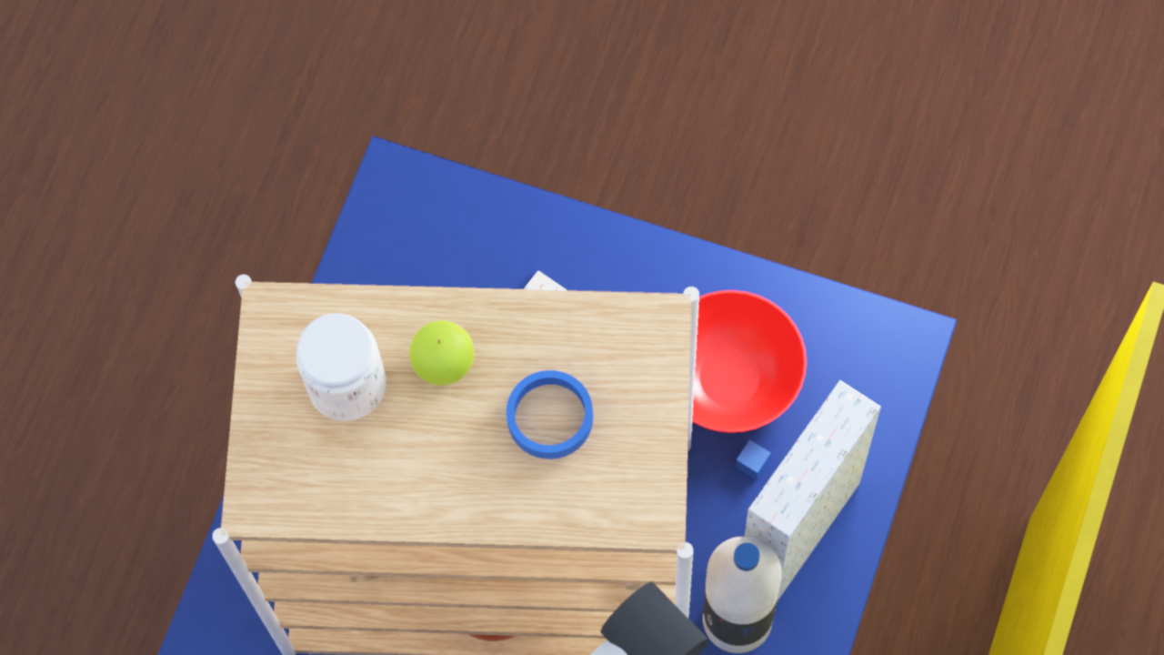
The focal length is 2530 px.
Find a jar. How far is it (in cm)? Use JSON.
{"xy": [341, 367], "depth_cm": 262.4}
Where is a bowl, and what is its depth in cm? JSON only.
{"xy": [744, 362], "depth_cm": 332.3}
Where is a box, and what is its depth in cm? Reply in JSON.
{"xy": [814, 479], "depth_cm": 294.2}
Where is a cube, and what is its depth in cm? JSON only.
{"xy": [753, 459], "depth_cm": 324.8}
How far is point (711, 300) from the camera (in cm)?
329.6
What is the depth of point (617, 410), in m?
2.725
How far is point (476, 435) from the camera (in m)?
2.719
